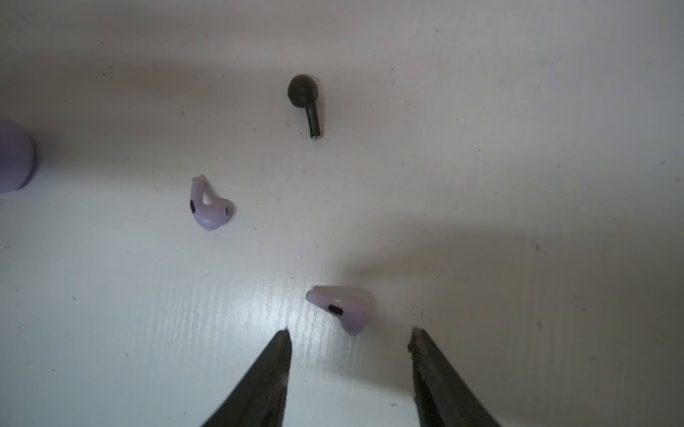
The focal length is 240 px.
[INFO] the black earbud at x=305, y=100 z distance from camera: 13 cm
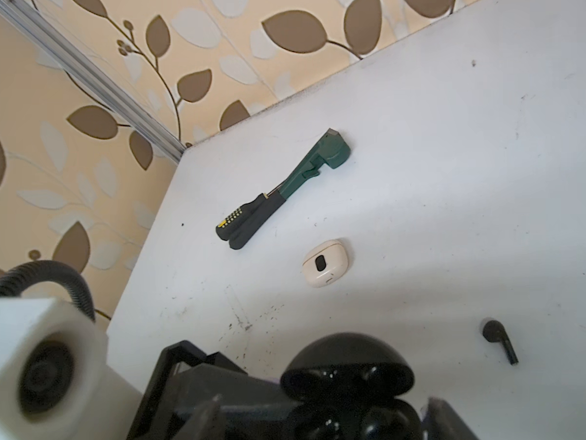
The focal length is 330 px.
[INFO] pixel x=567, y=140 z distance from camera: 29 cm
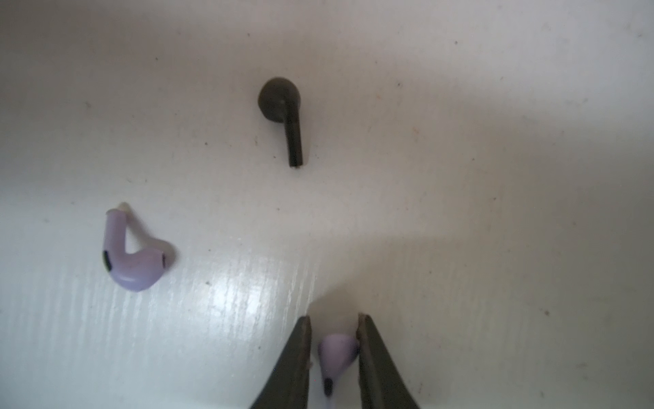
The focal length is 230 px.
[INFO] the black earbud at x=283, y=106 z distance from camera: 9 cm
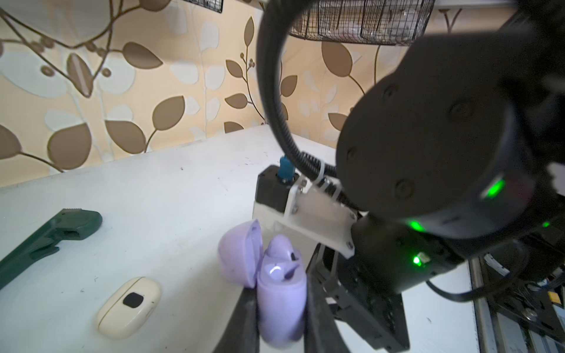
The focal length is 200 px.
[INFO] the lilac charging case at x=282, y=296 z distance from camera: 7 cm
